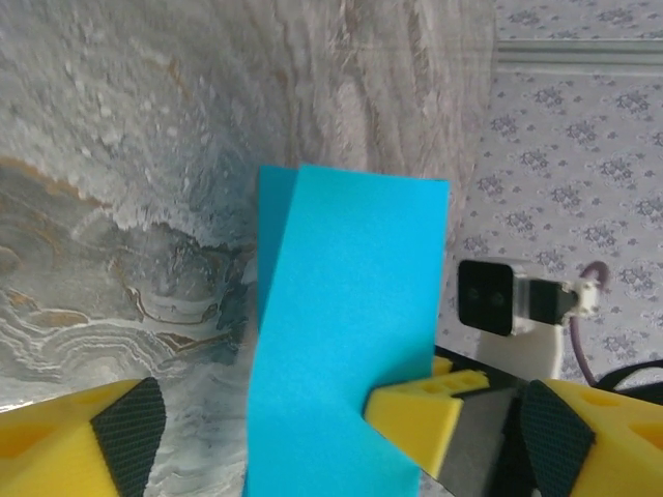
Is the thin cyan-blue paper sheet @ column 348, row 320 still farther away than 0.03 m along the line the tool tip is pointing? Write 1 for yes and 0 for no.
Answer: 1
If the jaws kept going straight ahead, would they pass within 0.03 m of the thin cyan-blue paper sheet @ column 348, row 320? Write 1 for yes and 0 for no.
Answer: 1
